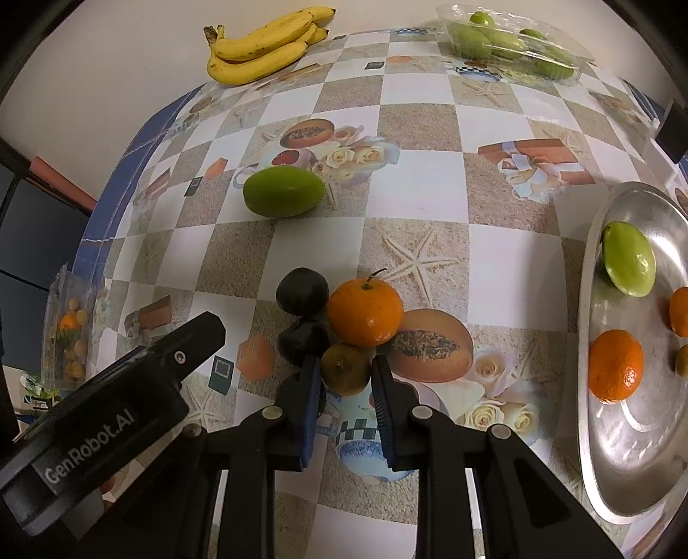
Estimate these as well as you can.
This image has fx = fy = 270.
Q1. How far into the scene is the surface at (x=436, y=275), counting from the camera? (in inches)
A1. Close to 5.7 in.

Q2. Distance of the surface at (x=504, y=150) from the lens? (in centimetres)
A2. I'd estimate 14.8 cm.

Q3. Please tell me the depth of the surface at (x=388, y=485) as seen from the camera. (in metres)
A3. It's about 0.119 m away.

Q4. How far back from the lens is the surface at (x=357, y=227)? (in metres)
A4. Around 0.166 m.

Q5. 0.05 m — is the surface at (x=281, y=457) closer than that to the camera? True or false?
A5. False

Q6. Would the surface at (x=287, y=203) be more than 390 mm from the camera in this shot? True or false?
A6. False

